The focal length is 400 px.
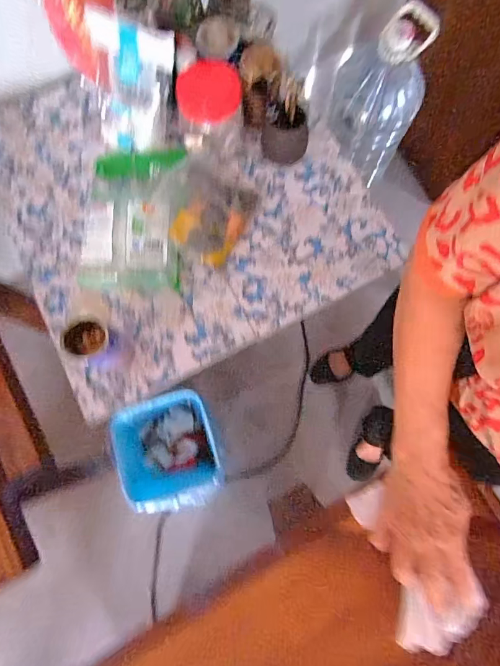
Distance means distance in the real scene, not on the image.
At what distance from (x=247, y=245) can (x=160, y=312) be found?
18.2cm

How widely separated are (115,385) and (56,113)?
0.515 meters

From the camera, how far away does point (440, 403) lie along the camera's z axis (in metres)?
0.368

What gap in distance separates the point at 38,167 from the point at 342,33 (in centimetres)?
89.9

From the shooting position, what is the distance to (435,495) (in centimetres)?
39.0

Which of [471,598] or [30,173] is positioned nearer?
[471,598]

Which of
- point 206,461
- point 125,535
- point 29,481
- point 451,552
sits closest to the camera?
point 451,552

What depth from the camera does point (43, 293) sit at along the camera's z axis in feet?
2.166

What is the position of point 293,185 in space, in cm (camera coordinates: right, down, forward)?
(7.7, -25.9, 70.1)

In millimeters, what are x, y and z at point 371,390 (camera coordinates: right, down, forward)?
(352, 166, 1156)

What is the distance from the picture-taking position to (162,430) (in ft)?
3.490

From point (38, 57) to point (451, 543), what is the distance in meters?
0.956

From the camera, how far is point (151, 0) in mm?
583

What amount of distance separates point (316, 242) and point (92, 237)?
0.364 metres

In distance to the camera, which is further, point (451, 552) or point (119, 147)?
point (119, 147)

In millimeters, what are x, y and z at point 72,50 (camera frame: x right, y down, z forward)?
(-300, -479, 676)

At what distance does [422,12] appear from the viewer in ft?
2.857

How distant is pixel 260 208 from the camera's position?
0.690 m

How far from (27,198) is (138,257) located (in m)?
0.257

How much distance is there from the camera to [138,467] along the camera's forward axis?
3.192 feet

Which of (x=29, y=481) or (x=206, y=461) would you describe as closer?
(x=29, y=481)

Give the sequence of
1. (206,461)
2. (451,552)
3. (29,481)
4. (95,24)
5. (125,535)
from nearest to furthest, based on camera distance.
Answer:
(451,552)
(95,24)
(29,481)
(206,461)
(125,535)

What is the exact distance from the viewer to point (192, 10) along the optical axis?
61.6 centimetres
